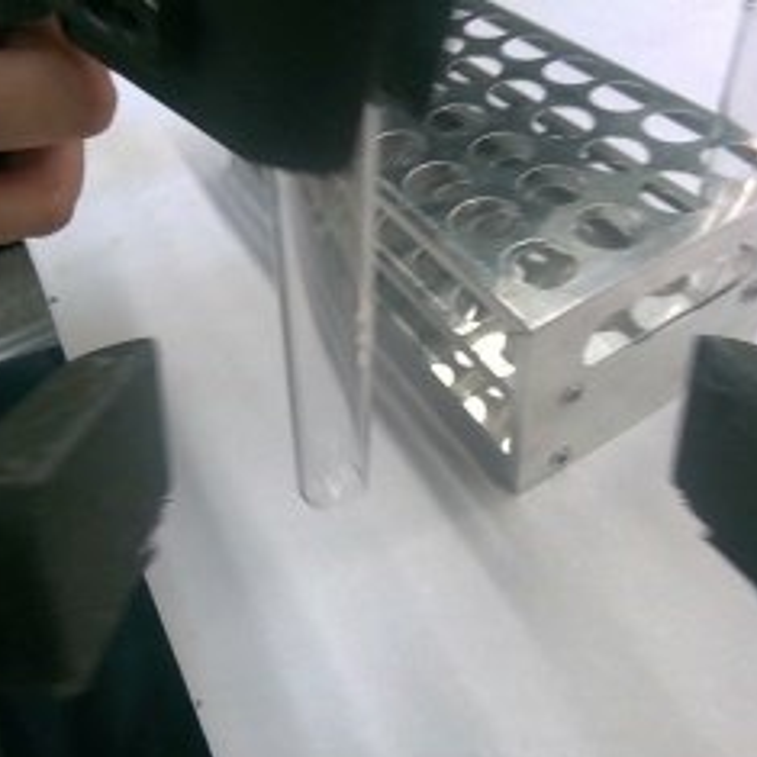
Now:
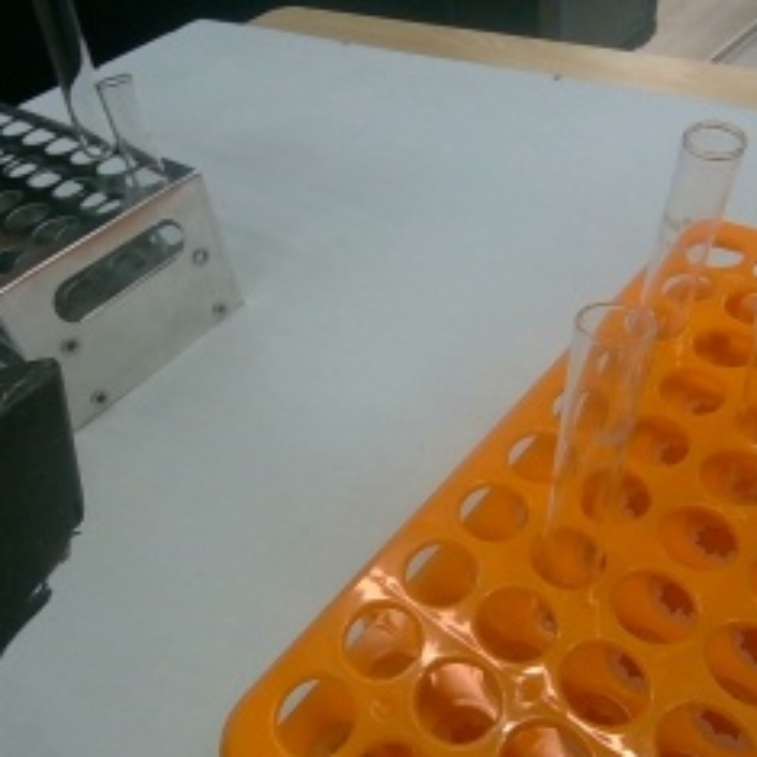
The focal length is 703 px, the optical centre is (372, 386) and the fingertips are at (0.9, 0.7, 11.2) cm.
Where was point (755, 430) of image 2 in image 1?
out of view
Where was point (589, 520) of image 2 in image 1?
out of view
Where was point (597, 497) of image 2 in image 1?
out of view
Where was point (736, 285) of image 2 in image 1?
out of view
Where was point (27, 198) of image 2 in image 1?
[536, 151]
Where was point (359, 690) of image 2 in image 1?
out of view
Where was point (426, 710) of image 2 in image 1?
out of view
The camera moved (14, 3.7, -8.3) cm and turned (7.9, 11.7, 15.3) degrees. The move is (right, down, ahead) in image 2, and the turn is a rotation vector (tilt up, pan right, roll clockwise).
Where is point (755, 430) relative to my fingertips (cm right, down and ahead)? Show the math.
In image 1: out of view, so can't triangulate
Depth by eye: about 19.1 cm
Right of the camera = (x - centre x) * depth / focal length = (755 - 372) * 19.1 / 703 = 10.4 cm
Down from the camera = (y - centre y) * depth / focal length = (430 - 386) * 19.1 / 703 = 1.2 cm
From the fingertips = (right, down, depth) - fingertips = (10.4, 1.2, 19.1) - (0.9, 0.7, 11.2) = (9.5, 0.5, 7.9) cm
Is that point where the fingertips would close? no
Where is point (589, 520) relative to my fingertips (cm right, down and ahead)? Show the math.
In image 1: out of view, so can't triangulate
Depth by eye: about 17.2 cm
Right of the camera = (x - centre x) * depth / focal length = (589 - 372) * 17.2 / 703 = 5.3 cm
Down from the camera = (y - centre y) * depth / focal length = (520 - 386) * 17.2 / 703 = 3.3 cm
From the fingertips = (right, down, depth) - fingertips = (5.3, 3.3, 17.2) - (0.9, 0.7, 11.2) = (4.4, 2.6, 6.0) cm
Is that point where the fingertips would close? no
